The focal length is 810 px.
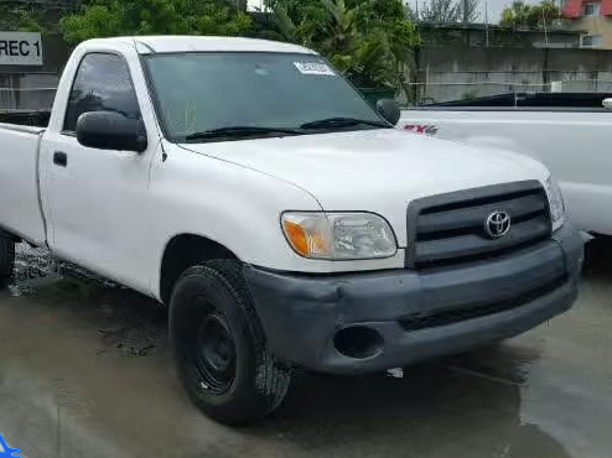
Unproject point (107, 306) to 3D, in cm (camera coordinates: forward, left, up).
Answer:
(603, 148, -58)

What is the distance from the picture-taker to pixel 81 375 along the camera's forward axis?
468 centimetres

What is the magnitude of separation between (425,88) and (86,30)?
739 centimetres

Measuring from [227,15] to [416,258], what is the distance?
43.2 feet

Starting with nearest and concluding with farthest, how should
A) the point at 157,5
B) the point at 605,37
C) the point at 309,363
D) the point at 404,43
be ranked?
1. the point at 309,363
2. the point at 157,5
3. the point at 404,43
4. the point at 605,37

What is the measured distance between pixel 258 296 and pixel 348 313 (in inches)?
16.1

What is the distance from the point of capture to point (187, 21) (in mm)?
14352

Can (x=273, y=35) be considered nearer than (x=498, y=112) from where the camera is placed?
No

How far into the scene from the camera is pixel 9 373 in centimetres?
472

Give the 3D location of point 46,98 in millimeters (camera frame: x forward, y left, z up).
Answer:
(15401, 4952, 2495)

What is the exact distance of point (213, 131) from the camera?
4296 mm

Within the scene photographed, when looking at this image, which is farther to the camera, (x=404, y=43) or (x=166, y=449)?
(x=404, y=43)

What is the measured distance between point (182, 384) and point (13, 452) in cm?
88

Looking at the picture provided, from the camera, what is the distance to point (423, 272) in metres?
3.53

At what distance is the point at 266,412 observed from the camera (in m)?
3.86

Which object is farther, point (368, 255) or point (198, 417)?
point (198, 417)

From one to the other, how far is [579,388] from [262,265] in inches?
82.2

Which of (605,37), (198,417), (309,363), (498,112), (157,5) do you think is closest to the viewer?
(309,363)

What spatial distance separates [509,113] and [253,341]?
12.7ft

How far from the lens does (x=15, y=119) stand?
23.9 feet

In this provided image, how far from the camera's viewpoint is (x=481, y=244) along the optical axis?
3710mm

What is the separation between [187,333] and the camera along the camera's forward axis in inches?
160

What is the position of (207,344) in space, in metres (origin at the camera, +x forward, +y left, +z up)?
(4.04, 0.49, -0.58)
